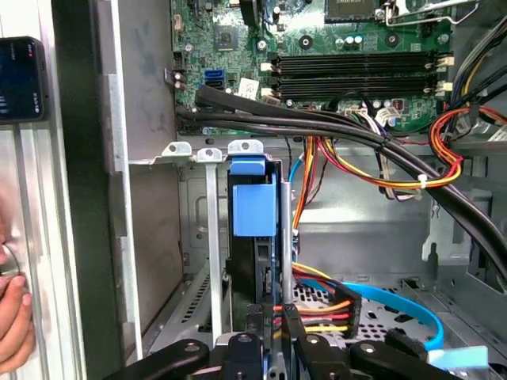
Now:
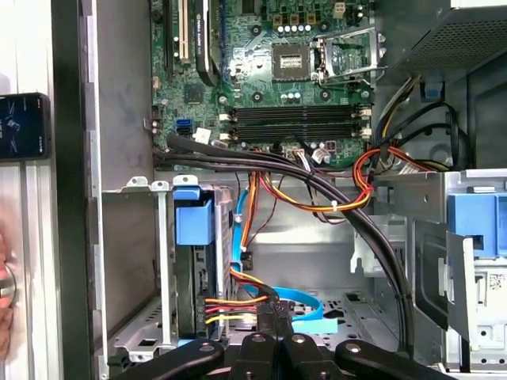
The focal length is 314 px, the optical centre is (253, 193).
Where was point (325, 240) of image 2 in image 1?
[380, 218]
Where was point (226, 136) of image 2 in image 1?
[269, 91]
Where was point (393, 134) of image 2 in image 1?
[478, 90]
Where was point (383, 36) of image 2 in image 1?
out of view
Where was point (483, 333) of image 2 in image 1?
out of view
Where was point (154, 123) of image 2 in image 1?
[177, 75]
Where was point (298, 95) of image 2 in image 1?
[359, 39]
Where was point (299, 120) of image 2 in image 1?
[358, 72]
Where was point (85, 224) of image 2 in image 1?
[108, 209]
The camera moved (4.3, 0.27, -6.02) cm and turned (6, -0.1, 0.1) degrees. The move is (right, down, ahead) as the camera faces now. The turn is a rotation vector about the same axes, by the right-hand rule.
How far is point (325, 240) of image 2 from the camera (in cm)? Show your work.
In image 1: (380, 218)
Lens distortion: small
Corrected for the turn = (380, 218) rotated by (-6, 0.1, -0.1) degrees = (382, 251)
Parallax in x = 382 - 325 = 57 px
Pixels from centre = 382 - 253 = 129 px
Depth = (focal length * move right - pixels from centre * move ahead) / parallax = (314 * 4.3 - 129 * (-6.02)) / 57 = (1350.2 - (-776.58)) / 57 = 2126.78 / 57 = 37.3 cm
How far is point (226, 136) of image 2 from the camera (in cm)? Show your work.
In image 1: (269, 91)
Lens distortion: small
Corrected for the turn = (269, 91) rotated by (-6, 0.1, -0.1) degrees = (269, 126)
Parallax in x = 269 - 226 = 43 px
Pixels from centre = 269 - 253 = 16 px
Depth = (focal length * move right - pixels from centre * move ahead) / parallax = (314 * 4.3 - 16 * (-6.02)) / 43 = (1350.2 - (-96.32)) / 43 = 1446.52 / 43 = 33.6 cm
